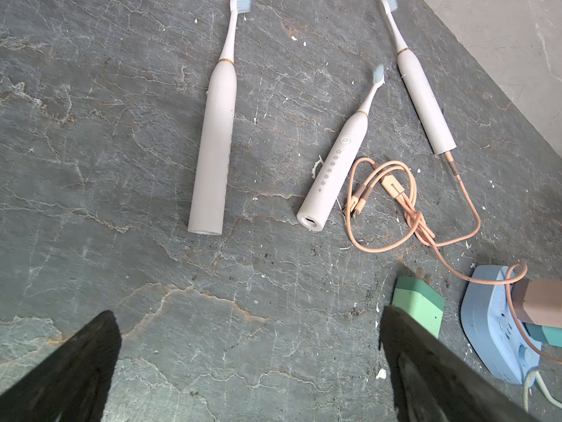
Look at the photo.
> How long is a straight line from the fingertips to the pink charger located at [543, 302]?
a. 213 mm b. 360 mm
b.
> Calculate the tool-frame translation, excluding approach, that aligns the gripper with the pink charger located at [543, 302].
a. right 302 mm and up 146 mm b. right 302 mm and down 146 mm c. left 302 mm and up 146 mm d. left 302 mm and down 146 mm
b.
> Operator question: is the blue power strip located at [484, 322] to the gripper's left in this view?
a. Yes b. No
b.
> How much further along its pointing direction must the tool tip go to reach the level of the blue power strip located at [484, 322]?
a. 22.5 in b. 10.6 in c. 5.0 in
c.
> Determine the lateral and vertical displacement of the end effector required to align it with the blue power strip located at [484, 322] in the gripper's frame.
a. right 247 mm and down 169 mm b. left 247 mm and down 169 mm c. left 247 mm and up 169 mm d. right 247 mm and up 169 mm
a.
